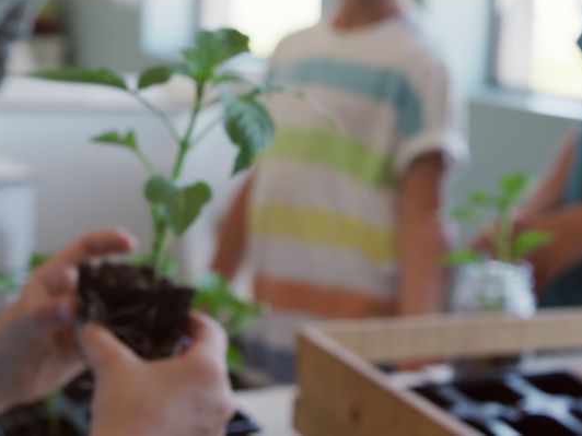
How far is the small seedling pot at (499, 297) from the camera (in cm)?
115.1
